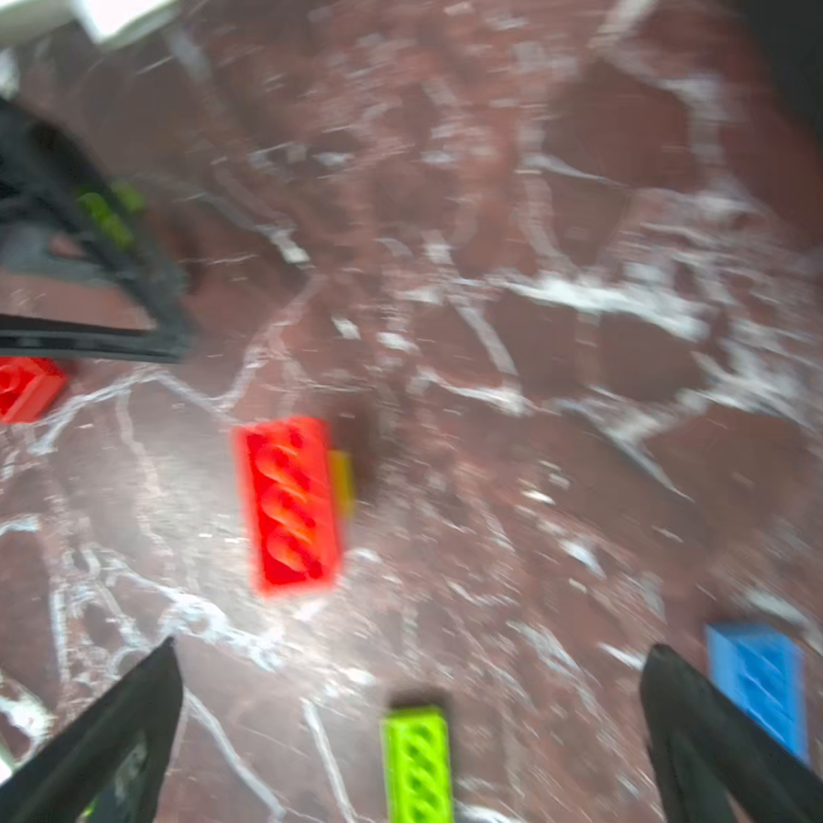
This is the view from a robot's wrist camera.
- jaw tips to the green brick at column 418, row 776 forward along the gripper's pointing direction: 7.8 cm.
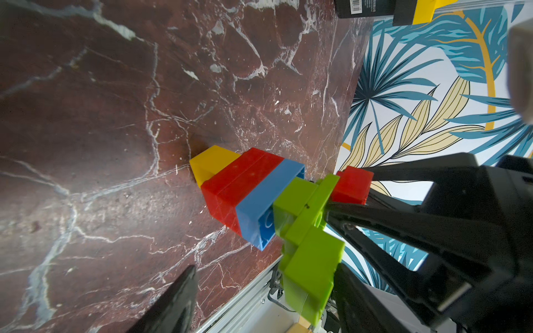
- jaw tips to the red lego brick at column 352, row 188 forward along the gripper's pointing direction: 5.2 cm.
